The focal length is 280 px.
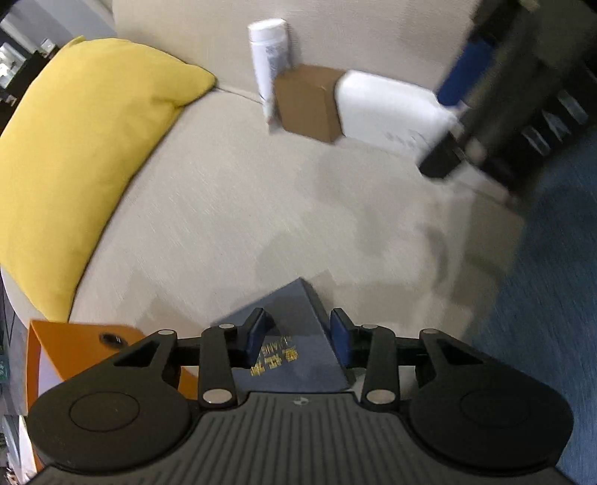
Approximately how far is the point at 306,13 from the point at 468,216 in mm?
206

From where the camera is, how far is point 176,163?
10.31 inches

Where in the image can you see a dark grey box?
(291, 317)

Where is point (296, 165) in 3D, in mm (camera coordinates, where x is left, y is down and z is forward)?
(8, -69, 217)

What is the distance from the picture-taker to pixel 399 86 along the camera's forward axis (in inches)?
6.90

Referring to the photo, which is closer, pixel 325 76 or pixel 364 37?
pixel 364 37

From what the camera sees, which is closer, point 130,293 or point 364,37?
point 364,37

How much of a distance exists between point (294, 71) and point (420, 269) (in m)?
0.189

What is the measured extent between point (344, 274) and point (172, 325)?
14.2cm

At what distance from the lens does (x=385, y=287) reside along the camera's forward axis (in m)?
0.170

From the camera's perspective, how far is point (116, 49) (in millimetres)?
249

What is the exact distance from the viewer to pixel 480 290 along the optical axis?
15.3cm

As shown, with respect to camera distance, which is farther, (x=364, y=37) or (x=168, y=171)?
(x=168, y=171)

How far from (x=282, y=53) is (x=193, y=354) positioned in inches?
9.24

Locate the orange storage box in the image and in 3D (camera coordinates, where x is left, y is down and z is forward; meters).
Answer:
(75, 347), at (0.158, 0.065, 0.133)

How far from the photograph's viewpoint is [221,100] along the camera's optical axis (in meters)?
0.285

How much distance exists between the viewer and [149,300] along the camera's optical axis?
0.217 m

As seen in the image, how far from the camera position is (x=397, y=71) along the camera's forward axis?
178mm

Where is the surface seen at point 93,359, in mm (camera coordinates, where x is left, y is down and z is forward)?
(141, 71, 135)
